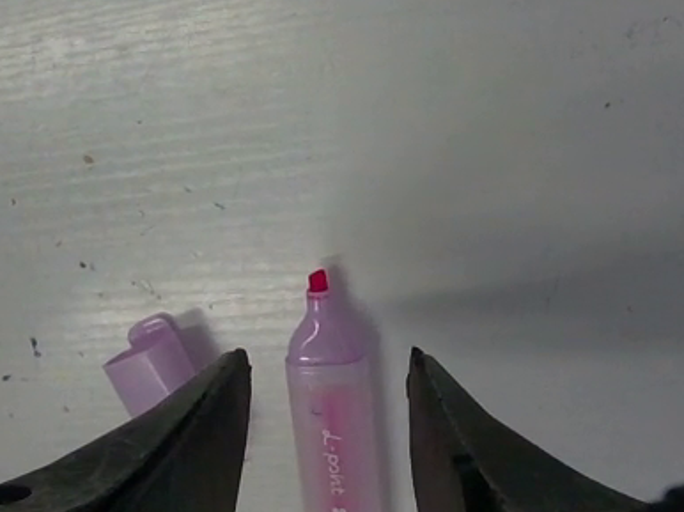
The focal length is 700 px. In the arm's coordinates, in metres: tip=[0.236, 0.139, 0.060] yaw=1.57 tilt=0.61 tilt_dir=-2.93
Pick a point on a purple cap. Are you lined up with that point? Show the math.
Purple cap: at (146, 372)
Spot straight below the gripper: (361, 300)
Error right in the image ~ -0.060 m
Error up in the image ~ -0.020 m
Image right, in the arm's axes = (cos(yaw), sin(yaw)) = (cos(1.57), sin(1.57)) = (0.001, 1.000)
Image up, in the arm's axes = (-sin(yaw), cos(yaw)) = (-1.000, 0.001)
Move = error right * image right + error up * image up = -0.060 * (0.001, 1.000) + (-0.020) * (-1.000, 0.001) = (0.020, -0.060) m
Goal = tip + move = (0.236, 0.139) + (0.020, -0.060) = (0.256, 0.079) m
Length of the move = sqrt(0.020**2 + (-0.060)**2) = 0.063 m
Lined up (within 0.02 m)? 0.063 >= 0.02, so no
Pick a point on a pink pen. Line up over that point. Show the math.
Pink pen: at (326, 364)
Spot straight below the gripper: (361, 300)
Error right in the image ~ -0.010 m
Error up in the image ~ -0.020 m
Image right, in the arm's axes = (cos(yaw), sin(yaw)) = (cos(1.57), sin(1.57)) = (0.001, 1.000)
Image up, in the arm's axes = (-sin(yaw), cos(yaw)) = (-1.000, 0.001)
Move = error right * image right + error up * image up = -0.010 * (0.001, 1.000) + (-0.020) * (-1.000, 0.001) = (0.020, -0.010) m
Goal = tip + move = (0.236, 0.139) + (0.020, -0.010) = (0.256, 0.129) m
Length of the move = sqrt(0.020**2 + (-0.010)**2) = 0.022 m
Lined up before moving (within 0.02 m)? 0.022 >= 0.02, so no
